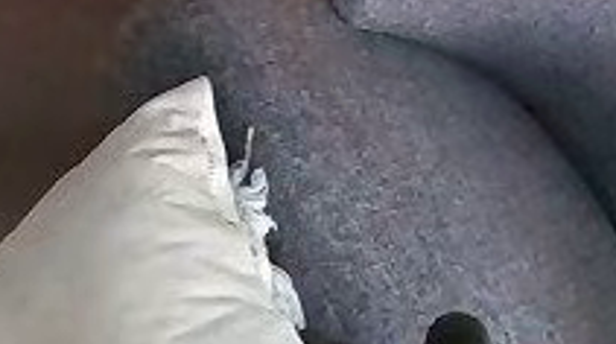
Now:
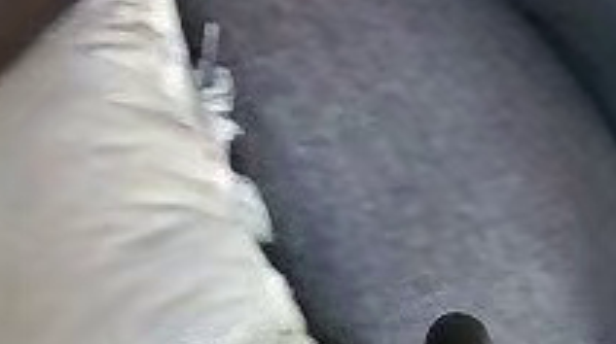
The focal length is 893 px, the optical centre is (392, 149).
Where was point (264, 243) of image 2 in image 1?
[299, 329]
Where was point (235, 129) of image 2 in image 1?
[269, 223]
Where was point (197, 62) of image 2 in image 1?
[236, 163]
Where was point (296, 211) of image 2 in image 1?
[330, 300]
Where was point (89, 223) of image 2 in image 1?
[150, 316]
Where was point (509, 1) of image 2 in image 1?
[504, 92]
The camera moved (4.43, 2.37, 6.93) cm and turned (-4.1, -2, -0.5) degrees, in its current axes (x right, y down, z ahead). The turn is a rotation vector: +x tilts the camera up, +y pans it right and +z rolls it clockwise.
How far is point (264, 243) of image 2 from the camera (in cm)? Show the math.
In image 1: (299, 329)
Lens distortion: small
Corrected for the turn = (299, 329) rotated by (4.1, 2, 0.5) degrees = (330, 262)
Parallax in x = 330 - 264 = 66 px
Pixels from centre = 330 - 392 = -62 px
Depth = (focal length × move right - pixels from centre × move ahead) / parallax = (893 × 4.43 - (-62) × 6.93) / 66 = (3955.99 - (-429.66)) / 66 = 4385.65 / 66 = 66.4 cm
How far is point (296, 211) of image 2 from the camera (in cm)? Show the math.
In image 1: (330, 300)
Lens distortion: small
Corrected for the turn = (330, 300) rotated by (4.1, 2, 0.5) degrees = (361, 234)
Parallax in x = 361 - 296 = 65 px
Pixels from centre = 361 - 392 = -31 px
Depth = (focal length × move right - pixels from centre × move ahead) / parallax = (893 × 4.43 - (-31) × 6.93) / 65 = (3955.99 - (-214.83)) / 65 = 4170.82 / 65 = 64.2 cm
